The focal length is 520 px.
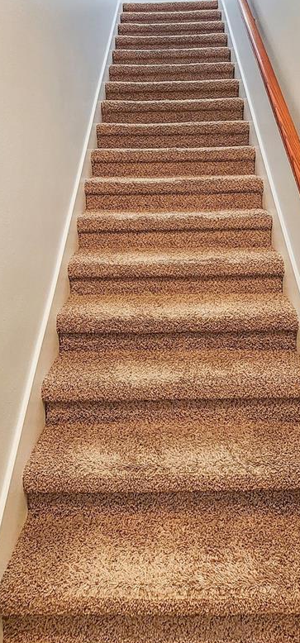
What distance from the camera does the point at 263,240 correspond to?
92.0 inches

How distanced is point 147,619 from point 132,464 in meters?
0.41

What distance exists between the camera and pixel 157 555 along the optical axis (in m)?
1.34

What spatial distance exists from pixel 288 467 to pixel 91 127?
2124mm

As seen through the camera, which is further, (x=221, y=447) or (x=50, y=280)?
(x=50, y=280)

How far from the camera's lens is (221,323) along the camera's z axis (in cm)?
192

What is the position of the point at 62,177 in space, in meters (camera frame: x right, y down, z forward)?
(-0.35, -0.58, 2.17)

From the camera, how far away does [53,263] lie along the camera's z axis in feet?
6.51

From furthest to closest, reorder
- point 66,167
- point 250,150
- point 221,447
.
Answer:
point 250,150 > point 66,167 > point 221,447

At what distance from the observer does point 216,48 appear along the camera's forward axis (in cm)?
367

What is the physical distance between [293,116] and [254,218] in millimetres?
464

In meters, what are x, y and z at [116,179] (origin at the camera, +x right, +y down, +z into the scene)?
(-0.16, -0.71, 2.67)

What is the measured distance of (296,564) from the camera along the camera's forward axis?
130 cm

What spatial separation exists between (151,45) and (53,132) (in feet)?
7.55

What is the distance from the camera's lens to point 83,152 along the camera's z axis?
2.63m

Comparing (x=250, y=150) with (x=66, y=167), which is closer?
(x=66, y=167)

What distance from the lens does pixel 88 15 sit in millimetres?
2885

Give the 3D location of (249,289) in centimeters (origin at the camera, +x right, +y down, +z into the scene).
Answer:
(41, -13, 213)

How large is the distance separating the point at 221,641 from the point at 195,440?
0.56m

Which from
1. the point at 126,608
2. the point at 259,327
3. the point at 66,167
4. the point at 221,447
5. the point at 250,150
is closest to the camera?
the point at 126,608

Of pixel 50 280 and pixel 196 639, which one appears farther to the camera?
pixel 50 280

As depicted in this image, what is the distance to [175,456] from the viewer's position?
1529 millimetres

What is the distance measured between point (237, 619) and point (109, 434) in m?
0.67
